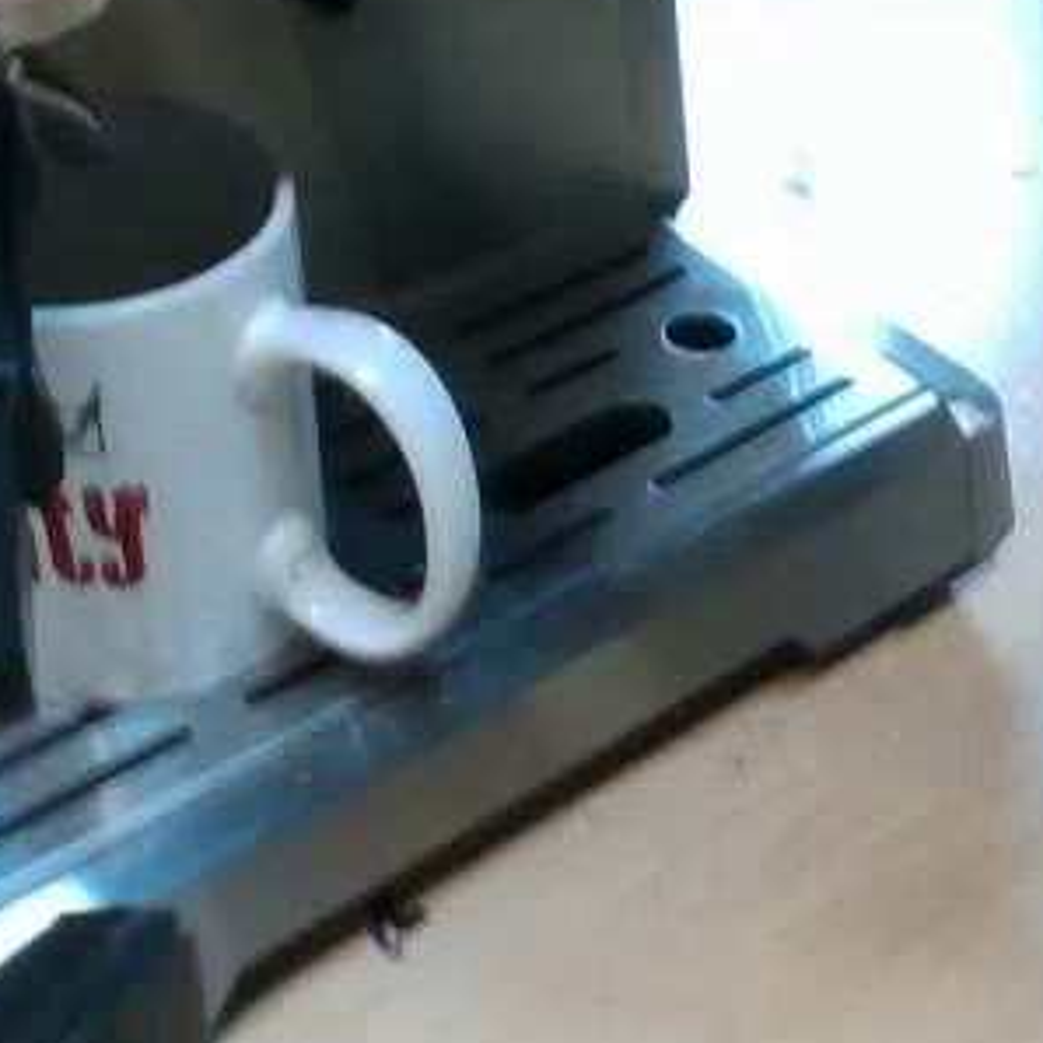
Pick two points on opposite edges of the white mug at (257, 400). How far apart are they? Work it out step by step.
True size: about 10.4 cm
Endpoints: (257, 141), (257, 663)
Size in the image = 663 - 141 = 522 px
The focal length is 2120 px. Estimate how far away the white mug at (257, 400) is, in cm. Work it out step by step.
Depth = focal length * true size / size in the image = 2120 * 10.4 / 522 = 42.2 cm
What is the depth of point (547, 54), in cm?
53.2
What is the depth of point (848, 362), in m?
0.532
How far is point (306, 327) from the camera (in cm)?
38.7
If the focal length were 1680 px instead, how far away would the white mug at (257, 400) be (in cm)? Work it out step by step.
Depth = focal length * true size / size in the image = 1680 * 10.4 / 522 = 33.5 cm
